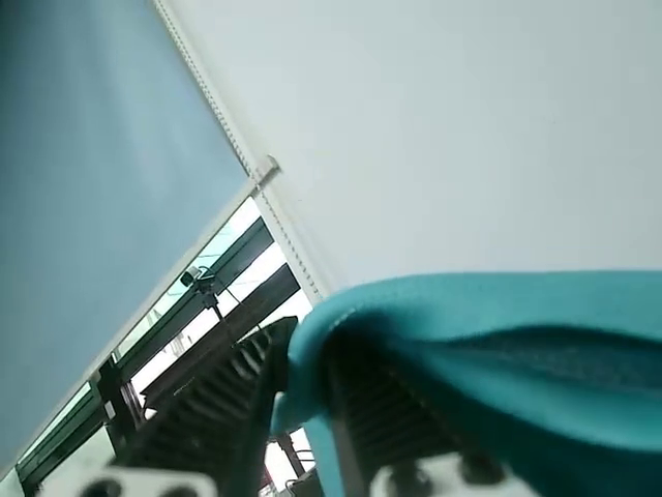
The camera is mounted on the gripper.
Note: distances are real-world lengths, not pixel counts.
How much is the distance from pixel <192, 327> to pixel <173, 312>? 0.083m
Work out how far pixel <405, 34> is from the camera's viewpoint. 0.616m
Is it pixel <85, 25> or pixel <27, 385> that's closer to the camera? pixel <85, 25>
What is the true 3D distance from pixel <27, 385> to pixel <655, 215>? 1.606m
